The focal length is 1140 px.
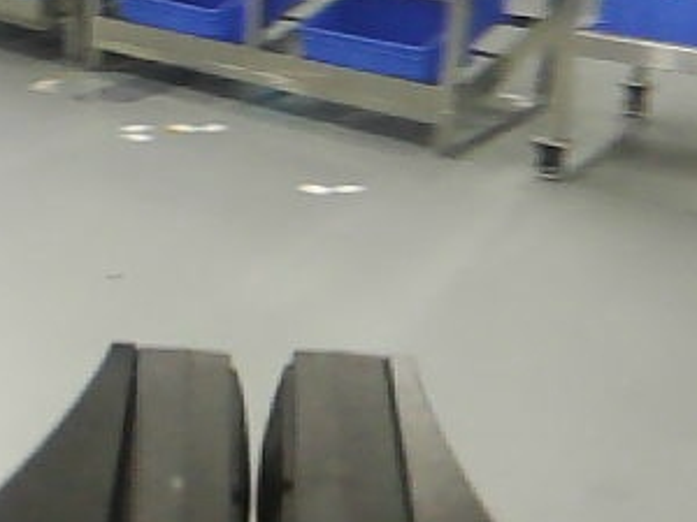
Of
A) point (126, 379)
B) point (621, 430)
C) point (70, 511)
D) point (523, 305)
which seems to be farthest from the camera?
point (523, 305)

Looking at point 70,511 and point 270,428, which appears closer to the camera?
point 70,511

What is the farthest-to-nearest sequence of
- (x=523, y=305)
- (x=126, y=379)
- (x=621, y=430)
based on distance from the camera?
(x=523, y=305)
(x=621, y=430)
(x=126, y=379)

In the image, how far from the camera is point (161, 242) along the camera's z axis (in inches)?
92.10

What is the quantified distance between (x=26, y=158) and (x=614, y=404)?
1.50 meters

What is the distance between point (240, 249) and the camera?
2.32 metres

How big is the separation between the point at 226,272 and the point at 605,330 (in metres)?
0.71

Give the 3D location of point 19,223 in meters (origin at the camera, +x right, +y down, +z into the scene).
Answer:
(-0.685, -0.076, 2.358)

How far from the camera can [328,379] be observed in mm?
111

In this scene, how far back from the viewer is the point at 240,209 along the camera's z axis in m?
2.50

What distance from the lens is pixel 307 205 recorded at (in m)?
2.54

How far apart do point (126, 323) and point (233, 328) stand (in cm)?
19.5

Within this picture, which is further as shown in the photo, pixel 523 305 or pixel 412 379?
pixel 523 305

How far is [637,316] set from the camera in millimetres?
2186

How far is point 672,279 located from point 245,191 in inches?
35.80

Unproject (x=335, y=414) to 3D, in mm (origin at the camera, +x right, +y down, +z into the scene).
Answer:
(-1, 14, 106)

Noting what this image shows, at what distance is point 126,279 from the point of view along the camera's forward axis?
86.22 inches

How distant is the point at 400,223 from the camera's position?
248.8cm

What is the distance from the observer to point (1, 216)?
7.826 feet

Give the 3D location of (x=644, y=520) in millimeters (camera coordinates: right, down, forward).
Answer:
(398, 350, 1648)

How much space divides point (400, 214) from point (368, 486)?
244.5 centimetres

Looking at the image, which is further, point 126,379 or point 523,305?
point 523,305
